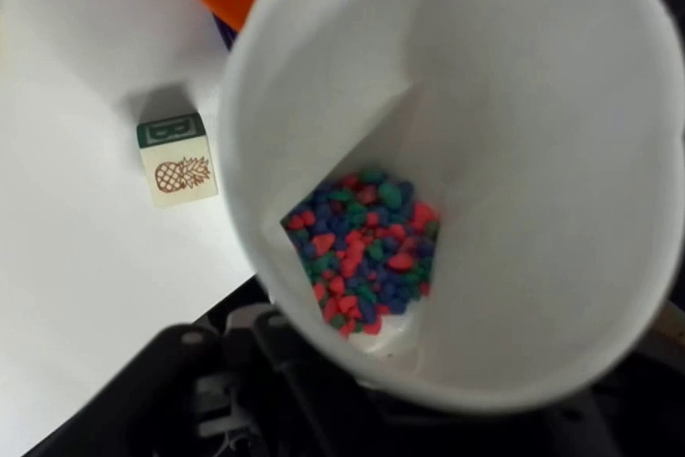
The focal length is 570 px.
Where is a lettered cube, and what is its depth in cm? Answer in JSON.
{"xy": [172, 138], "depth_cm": 24.6}
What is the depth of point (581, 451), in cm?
7.8
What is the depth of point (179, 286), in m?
0.316
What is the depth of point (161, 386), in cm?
9.7
